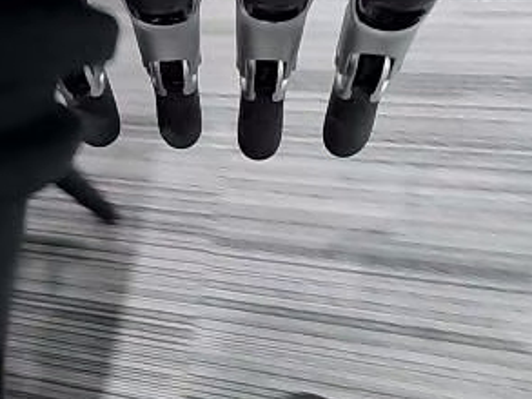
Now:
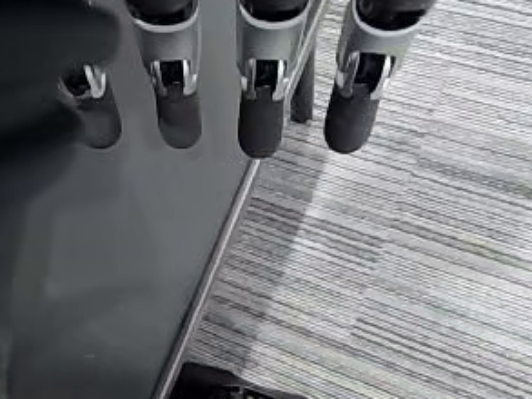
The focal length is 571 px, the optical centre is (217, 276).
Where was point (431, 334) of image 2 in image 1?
[251, 397]
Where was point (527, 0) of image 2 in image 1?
hidden
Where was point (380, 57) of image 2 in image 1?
on the gripper
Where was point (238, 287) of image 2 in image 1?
[75, 388]
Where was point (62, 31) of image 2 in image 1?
on the gripper
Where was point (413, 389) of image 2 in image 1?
out of view
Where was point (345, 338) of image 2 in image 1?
out of view
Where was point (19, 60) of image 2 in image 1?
on the gripper
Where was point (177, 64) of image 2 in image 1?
on the gripper
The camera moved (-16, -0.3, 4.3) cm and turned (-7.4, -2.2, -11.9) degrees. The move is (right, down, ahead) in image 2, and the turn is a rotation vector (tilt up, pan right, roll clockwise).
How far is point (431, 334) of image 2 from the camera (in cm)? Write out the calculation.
Match in image 1: (251, 397)
Lens distortion: small
With the camera's turn undone = (251, 397) rotated by (7.4, 2.2, 11.9) degrees = (254, 329)
Parallax in x = 254 - 431 = -177 px
Pixels from centre = 254 - 217 = 37 px
Depth = (focal length * move right - pixels from centre * move ahead) / parallax = (571 * (-16) - 37 * 4.3) / (-177) = (-9136 - 159.1) / (-177) = -9295.1 / (-177) = 52.5 cm
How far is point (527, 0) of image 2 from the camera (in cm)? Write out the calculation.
Match in image 1: hidden, so can't triangulate
Depth ~ 56.3 cm
